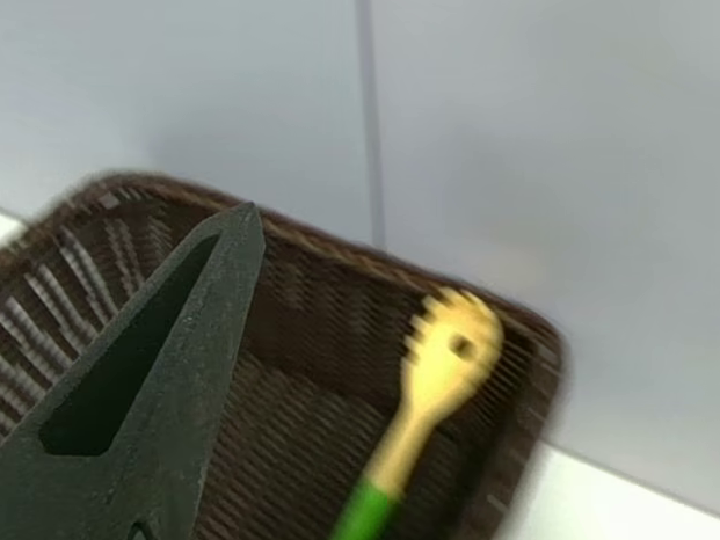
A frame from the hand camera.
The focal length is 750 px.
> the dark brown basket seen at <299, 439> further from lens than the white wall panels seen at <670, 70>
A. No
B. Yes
B
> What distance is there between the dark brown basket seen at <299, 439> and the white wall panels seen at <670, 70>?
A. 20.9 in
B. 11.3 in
B
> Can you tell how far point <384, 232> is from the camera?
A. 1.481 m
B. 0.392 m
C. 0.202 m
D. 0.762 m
B
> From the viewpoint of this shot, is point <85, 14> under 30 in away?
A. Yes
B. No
A
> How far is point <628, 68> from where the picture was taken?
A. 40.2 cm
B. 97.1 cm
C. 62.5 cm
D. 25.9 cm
D
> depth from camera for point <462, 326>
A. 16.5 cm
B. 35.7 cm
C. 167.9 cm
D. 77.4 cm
B
